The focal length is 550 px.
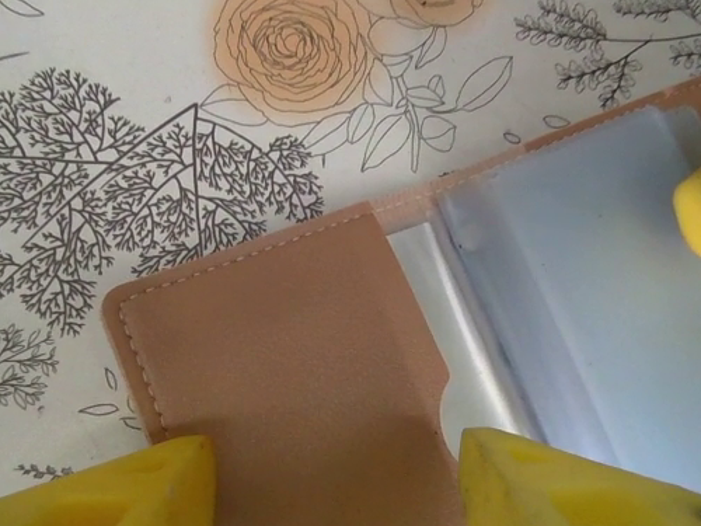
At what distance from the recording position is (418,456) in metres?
0.119

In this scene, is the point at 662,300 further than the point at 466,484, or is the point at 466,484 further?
the point at 662,300

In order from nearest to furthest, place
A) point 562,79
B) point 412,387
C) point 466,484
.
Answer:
point 466,484, point 412,387, point 562,79

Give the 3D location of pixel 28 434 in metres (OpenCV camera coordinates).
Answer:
(-0.067, 0.036, 0.111)

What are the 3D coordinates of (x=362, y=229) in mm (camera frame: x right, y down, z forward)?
(3, -8, 128)

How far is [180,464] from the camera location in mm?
78

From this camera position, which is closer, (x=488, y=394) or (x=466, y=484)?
(x=466, y=484)

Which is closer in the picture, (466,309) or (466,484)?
(466,484)

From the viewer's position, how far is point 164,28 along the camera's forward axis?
129mm

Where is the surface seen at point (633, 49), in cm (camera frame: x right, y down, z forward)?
(7.6, -5.7, 14.8)

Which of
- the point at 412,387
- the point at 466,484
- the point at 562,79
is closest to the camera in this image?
the point at 466,484

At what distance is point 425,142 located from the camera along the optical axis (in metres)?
0.135

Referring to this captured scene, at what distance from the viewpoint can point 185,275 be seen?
0.395ft

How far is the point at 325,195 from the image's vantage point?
0.422 ft

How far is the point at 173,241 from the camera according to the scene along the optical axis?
12.2cm

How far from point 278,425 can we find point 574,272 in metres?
0.078

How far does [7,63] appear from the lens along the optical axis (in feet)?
0.399

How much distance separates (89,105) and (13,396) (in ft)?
0.218

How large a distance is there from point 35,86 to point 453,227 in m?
0.103

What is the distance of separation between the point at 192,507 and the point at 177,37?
0.105 m

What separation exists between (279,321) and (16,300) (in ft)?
0.187

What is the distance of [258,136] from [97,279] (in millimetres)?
49

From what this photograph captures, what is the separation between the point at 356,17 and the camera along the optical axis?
0.450 feet
